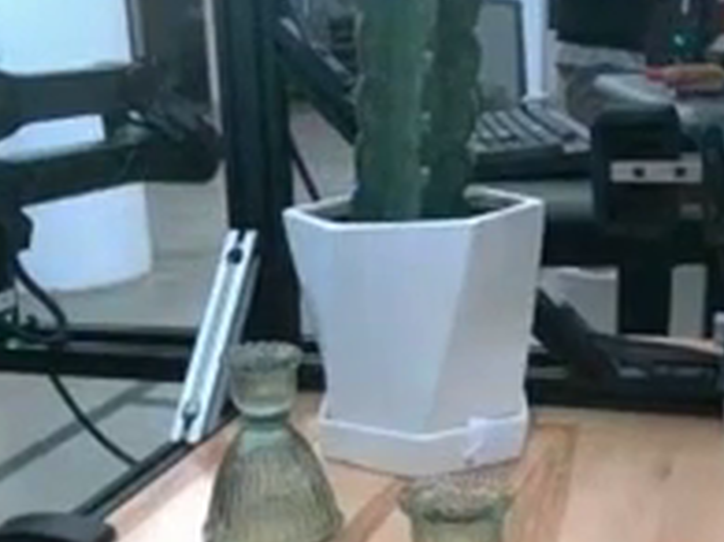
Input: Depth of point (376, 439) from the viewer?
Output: The camera is 26.4 in from point (376, 439).
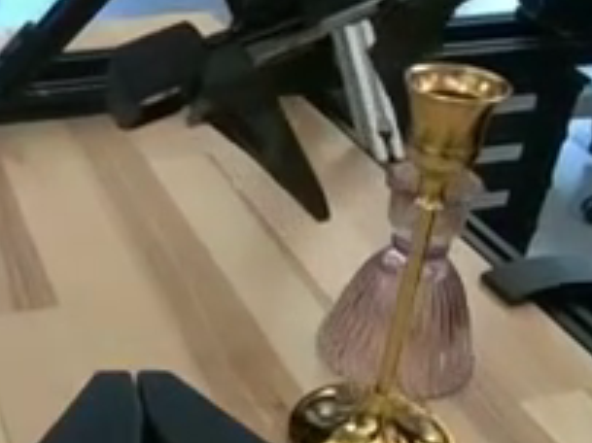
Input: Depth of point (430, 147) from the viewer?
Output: The camera is 13.2 in from point (430, 147).
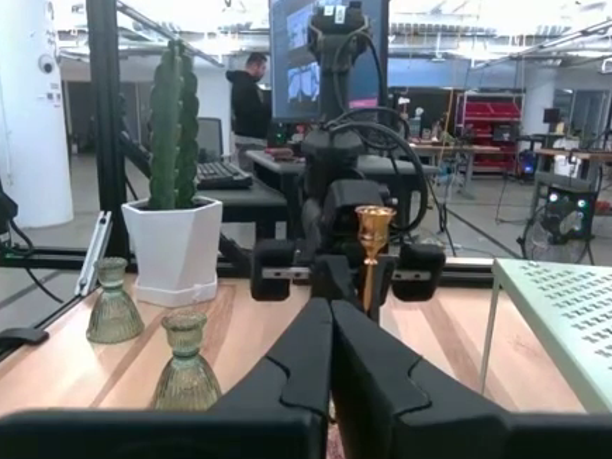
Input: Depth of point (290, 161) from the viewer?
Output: The camera is 49.8 in from point (290, 161).
